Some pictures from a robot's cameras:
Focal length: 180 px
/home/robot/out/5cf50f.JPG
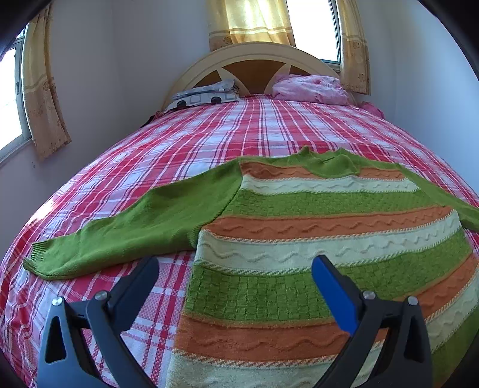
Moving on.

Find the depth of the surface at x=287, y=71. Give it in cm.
~124.4 cm
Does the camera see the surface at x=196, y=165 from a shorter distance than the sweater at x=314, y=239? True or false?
false
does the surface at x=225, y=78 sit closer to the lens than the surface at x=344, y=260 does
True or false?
false
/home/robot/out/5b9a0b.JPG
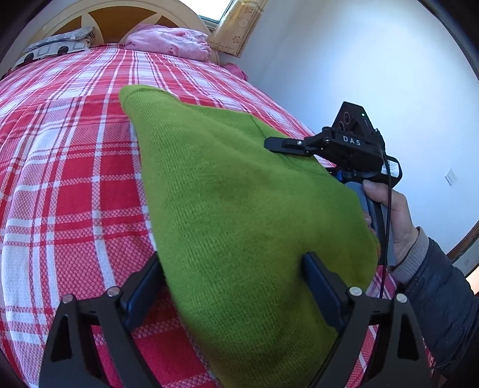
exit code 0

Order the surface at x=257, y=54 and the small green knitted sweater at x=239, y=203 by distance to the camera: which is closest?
the small green knitted sweater at x=239, y=203
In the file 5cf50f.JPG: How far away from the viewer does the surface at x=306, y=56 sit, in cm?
~111.2 cm
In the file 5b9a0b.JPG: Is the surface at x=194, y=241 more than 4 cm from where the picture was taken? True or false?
true
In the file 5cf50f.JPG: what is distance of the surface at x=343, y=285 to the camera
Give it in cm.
~7.1 cm
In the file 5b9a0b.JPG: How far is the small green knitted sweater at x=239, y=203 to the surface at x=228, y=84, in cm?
~61.4 cm
